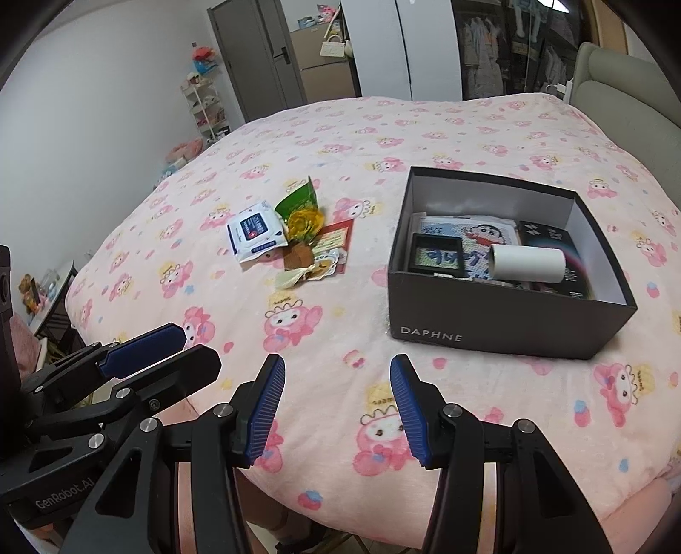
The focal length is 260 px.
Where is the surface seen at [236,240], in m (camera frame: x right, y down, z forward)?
(-0.187, -0.094, 0.459)

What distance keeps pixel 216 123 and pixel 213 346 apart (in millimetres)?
2739

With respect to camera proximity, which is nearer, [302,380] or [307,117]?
[302,380]

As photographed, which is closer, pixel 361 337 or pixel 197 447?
pixel 197 447

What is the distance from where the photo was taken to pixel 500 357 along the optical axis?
25.8 centimetres

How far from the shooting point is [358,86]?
64.90 inches

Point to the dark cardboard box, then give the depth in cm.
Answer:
(490,318), 22.7 cm

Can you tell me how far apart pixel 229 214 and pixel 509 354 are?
1.934ft

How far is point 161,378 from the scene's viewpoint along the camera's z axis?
8.7cm

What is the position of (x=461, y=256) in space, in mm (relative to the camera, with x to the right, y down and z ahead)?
(158, -43, 303)

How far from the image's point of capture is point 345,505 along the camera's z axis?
0.194 meters

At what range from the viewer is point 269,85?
215.8 centimetres

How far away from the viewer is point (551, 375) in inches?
8.53

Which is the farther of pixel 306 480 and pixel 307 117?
pixel 307 117

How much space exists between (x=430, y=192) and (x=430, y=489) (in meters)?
0.408

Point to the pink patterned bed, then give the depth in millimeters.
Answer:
[341, 128], 826 millimeters

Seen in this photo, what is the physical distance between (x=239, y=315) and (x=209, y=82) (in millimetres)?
2884

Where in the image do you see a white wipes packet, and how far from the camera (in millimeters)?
(256, 232), 454 millimeters

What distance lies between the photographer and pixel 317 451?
0.234 m

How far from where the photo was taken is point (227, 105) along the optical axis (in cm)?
224.4
